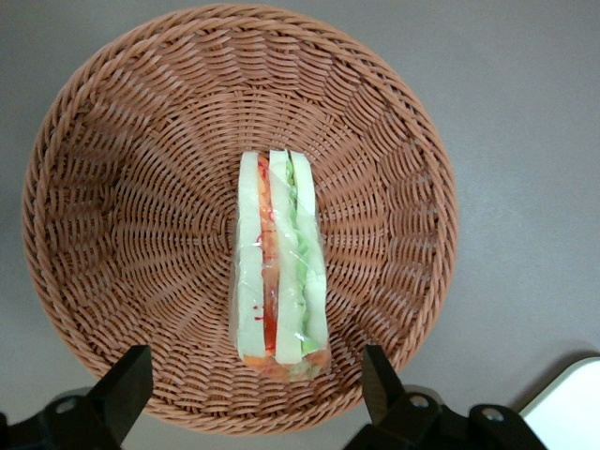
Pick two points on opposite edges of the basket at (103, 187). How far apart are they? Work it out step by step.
True size ≈ 28.8 cm
Edges: (22, 219), (457, 219)
Size in pixels = 457 - 22 = 435 px
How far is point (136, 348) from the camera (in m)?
0.138
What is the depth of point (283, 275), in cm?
20.0
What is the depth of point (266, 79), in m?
0.263
